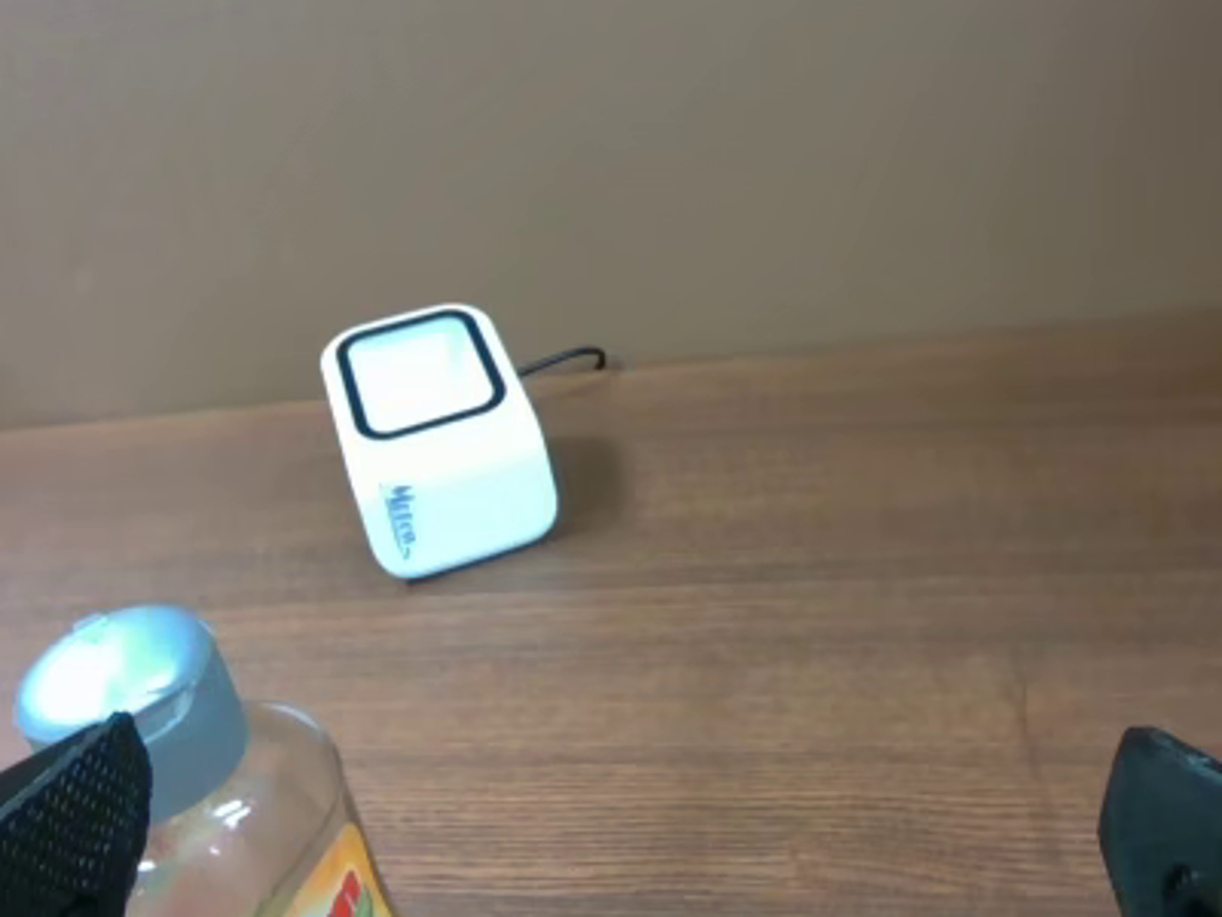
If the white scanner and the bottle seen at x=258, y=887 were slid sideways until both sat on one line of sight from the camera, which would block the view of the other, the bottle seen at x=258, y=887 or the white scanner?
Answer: The bottle
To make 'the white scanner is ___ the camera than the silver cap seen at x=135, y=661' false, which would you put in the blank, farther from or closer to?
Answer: Closer to
